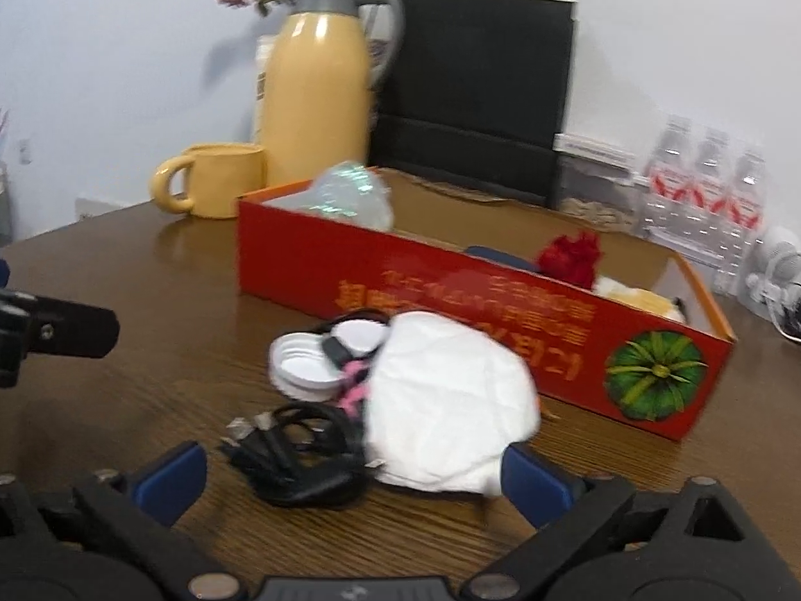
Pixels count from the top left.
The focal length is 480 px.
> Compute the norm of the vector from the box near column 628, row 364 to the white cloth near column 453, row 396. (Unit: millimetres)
110 mm
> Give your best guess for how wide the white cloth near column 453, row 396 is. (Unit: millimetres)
79 mm
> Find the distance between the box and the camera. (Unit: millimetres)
233 mm
